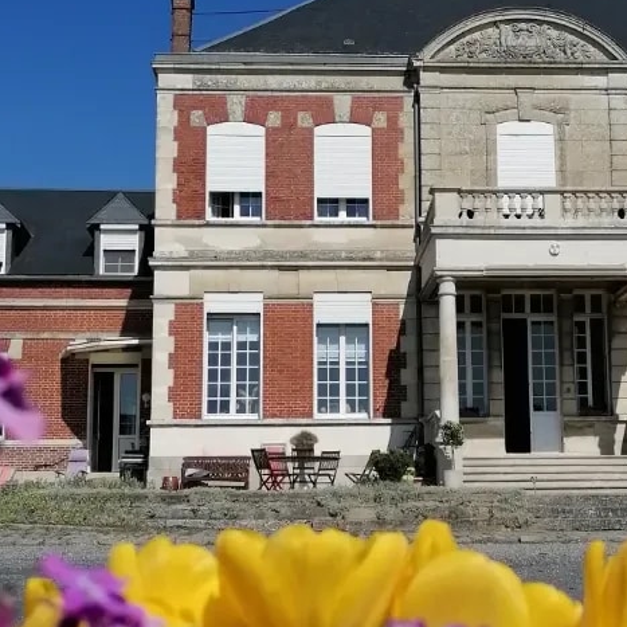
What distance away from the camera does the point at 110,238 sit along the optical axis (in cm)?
2664

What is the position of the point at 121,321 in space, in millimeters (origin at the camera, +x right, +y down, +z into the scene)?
(-4088, 159, 26122)

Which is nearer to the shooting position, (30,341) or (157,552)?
(157,552)

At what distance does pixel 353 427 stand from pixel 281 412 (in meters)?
1.38

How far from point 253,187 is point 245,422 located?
449 cm

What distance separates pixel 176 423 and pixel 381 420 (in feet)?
12.3

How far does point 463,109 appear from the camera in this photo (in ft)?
74.3

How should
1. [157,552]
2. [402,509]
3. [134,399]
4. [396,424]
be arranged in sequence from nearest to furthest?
[157,552]
[402,509]
[396,424]
[134,399]

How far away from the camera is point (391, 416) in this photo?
2219 cm

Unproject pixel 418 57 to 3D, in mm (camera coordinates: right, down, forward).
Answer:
(2000, -4893, 22735)

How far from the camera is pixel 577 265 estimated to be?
67.8ft

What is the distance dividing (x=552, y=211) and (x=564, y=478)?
468cm

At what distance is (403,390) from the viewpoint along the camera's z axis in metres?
22.4

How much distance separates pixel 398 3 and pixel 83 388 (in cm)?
1053

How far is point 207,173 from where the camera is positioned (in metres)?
23.0

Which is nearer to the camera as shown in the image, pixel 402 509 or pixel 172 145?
pixel 402 509

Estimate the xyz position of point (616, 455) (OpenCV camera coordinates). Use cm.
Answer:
(550, 257, 2158)

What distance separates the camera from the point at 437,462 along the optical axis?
2047 centimetres

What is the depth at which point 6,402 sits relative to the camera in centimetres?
62

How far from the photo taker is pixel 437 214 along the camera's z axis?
20.9 m

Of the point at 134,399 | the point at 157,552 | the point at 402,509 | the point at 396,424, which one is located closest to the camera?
the point at 157,552

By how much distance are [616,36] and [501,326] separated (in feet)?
22.0
